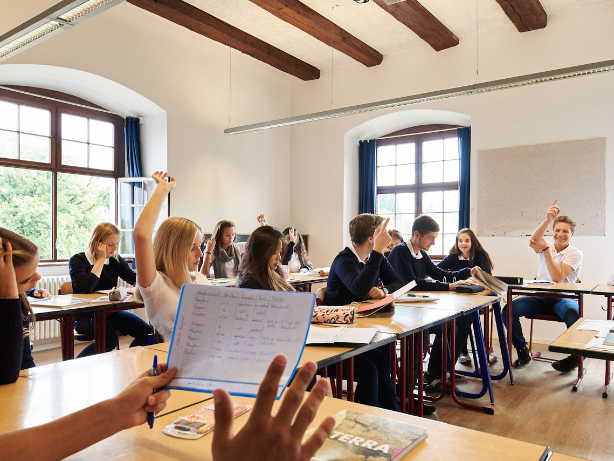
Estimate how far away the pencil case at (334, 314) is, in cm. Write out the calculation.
Endpoints: (312, 314), (355, 315)
Actual size ≈ 22.9 cm
Size in pixels = sqrt((355 - 312)^2 + (315 - 314)^2) = 43 px
Focal length ≈ 500 px
Distance = focal length * actual size / size in pixels = 500 * 22.9 / 43 = 266.3 cm
